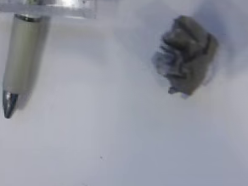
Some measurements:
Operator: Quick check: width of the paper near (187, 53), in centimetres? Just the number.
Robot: 2.4
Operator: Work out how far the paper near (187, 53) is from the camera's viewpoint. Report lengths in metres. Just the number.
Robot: 0.170
